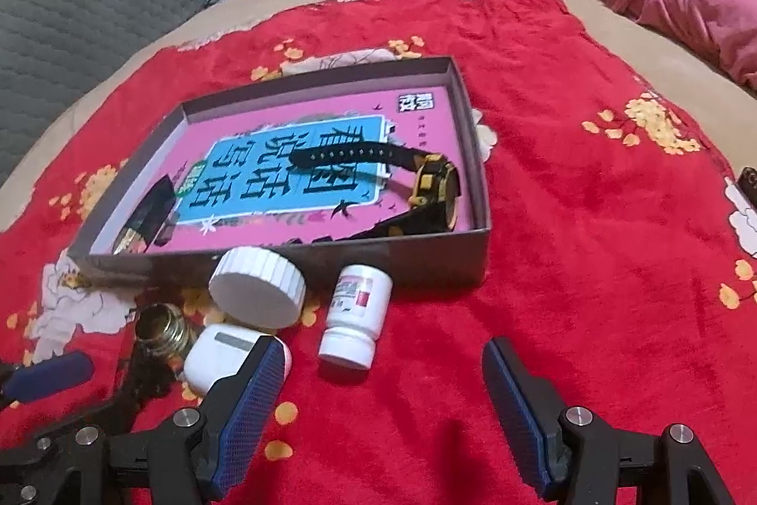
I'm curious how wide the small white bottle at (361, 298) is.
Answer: 26 mm
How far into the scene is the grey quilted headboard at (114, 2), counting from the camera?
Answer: 677 mm
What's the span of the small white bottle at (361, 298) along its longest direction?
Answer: 48 mm
